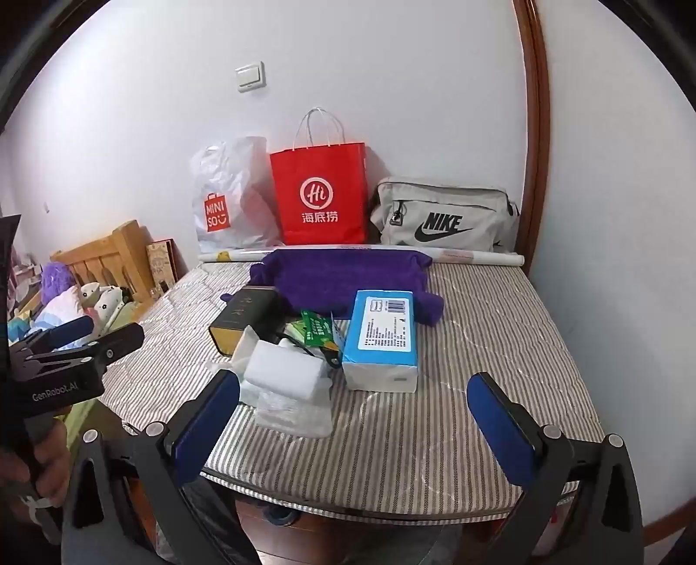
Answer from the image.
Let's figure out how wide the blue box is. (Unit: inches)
roughly 3 inches
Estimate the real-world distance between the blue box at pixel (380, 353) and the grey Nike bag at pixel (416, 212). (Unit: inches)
roughly 16 inches
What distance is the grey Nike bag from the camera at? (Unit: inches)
roughly 24 inches
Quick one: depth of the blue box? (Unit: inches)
roughly 12 inches
